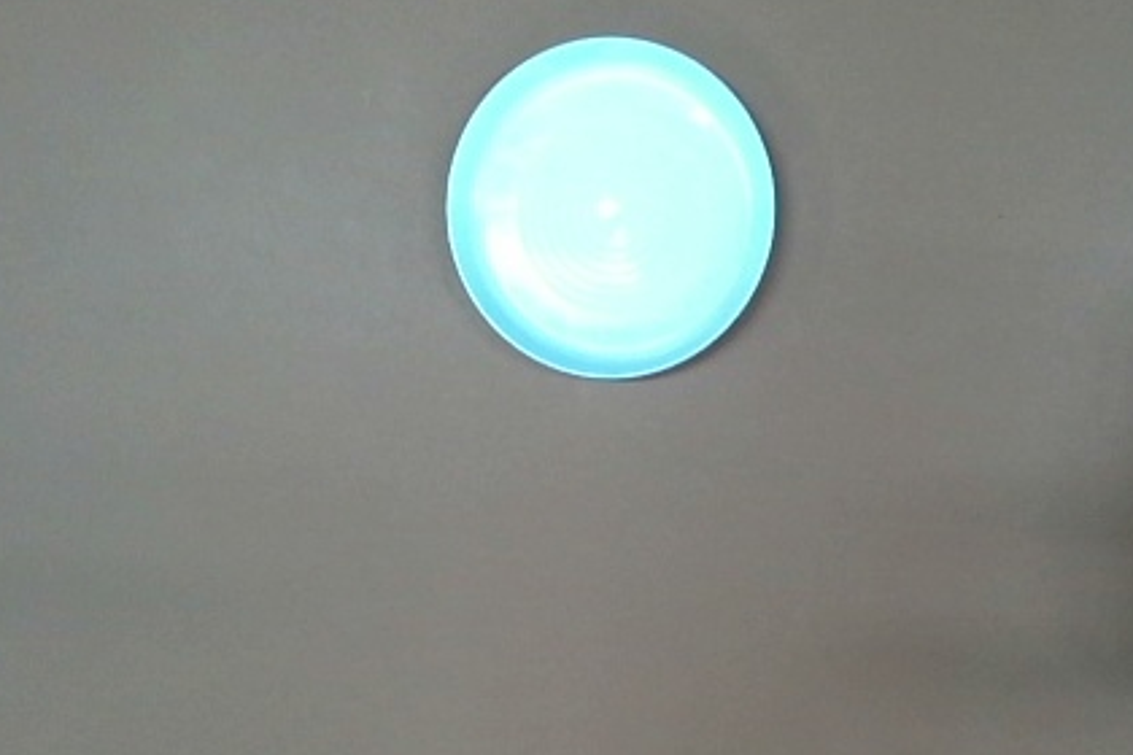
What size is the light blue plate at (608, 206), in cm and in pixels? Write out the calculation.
Real size: about 18.6 cm
Opposite edges: (611, 39), (611, 378)
Apparent size = 378 - 39 = 339 px
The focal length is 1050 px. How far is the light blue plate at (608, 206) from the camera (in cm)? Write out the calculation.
Distance from the camera = focal length * real size / apparent size = 1050 * 18.6 / 339 = 57.6 cm
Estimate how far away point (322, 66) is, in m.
0.598
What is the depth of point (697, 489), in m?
0.626
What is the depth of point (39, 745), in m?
0.679
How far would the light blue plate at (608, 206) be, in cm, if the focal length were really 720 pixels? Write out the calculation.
Distance from the camera = focal length * real size / apparent size = 720 * 18.6 / 339 = 39.5 cm
